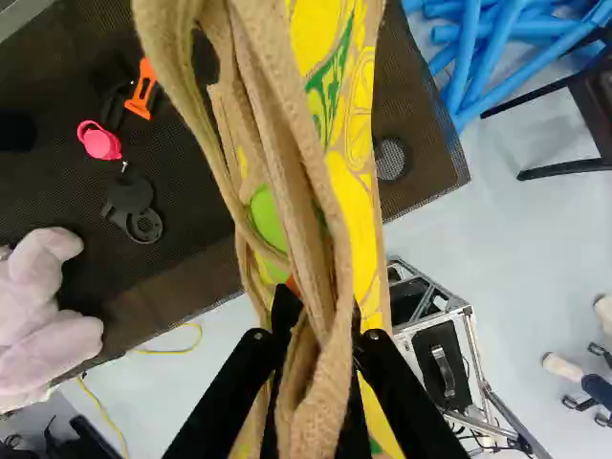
What distance separates the point at (281, 443) from the camera in centimetres? Answer in JSON.

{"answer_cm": 7.9}

what is distance of the point at (391, 25) to the camera
Answer in centimetres. Answer in JSON.

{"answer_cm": 38.7}

How far away from the viewer does the point at (95, 341) sit in centimetres? Answer in JSON.

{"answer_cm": 43.5}

I want to know how far the point at (396, 426) is from the camera. Answer in centimetres. Answer in JSON.

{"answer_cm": 9.9}

Determine the additional camera distance of the point at (447, 217) over the point at (382, 374). Answer in centimetres. Answer in JSON.

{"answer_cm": 101.0}

What distance is the point at (571, 314) from the camera at in centimetres? Answer in JSON.

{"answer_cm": 123.5}

